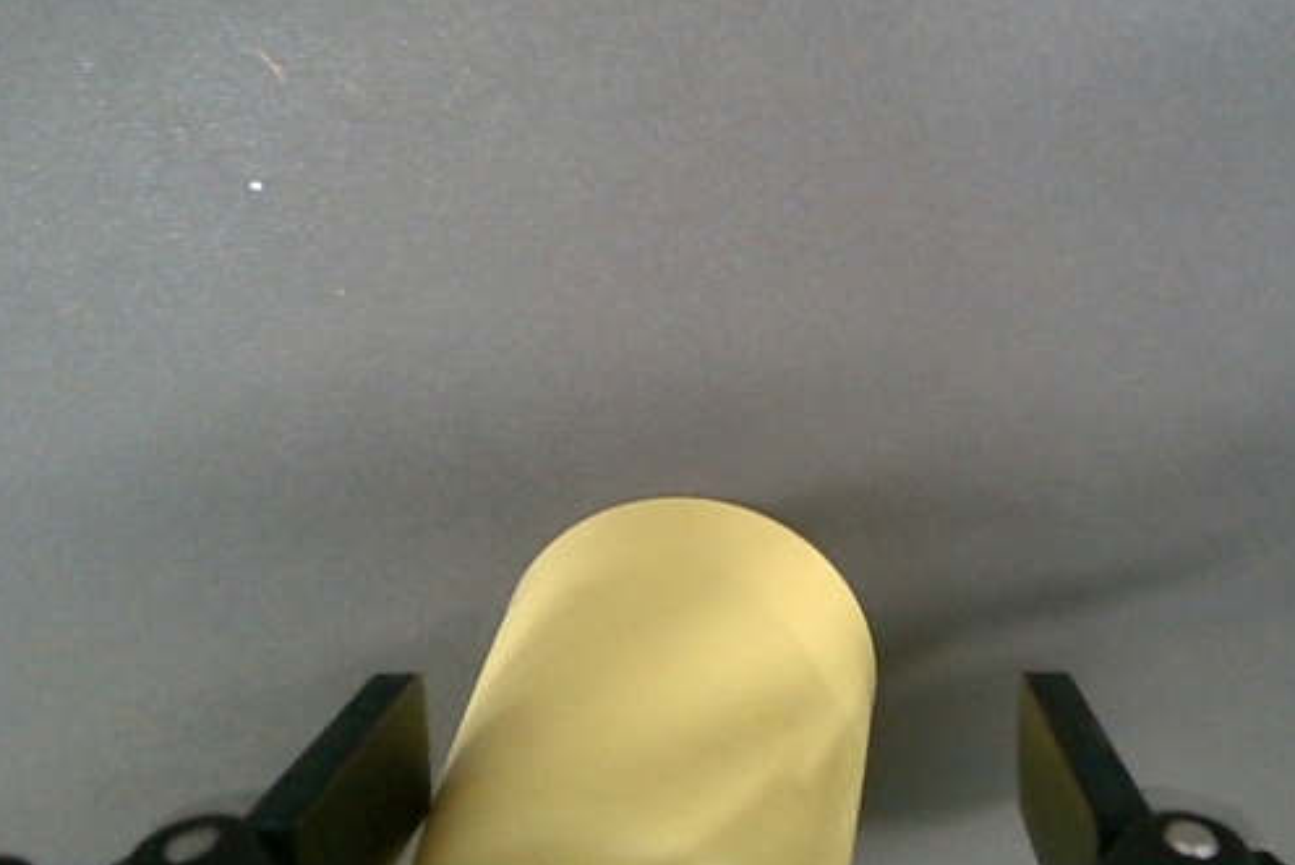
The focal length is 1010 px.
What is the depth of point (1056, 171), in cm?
17.6
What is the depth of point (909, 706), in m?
0.20
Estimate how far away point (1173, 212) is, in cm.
17.7
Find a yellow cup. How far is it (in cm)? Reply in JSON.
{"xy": [646, 756], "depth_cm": 12.1}
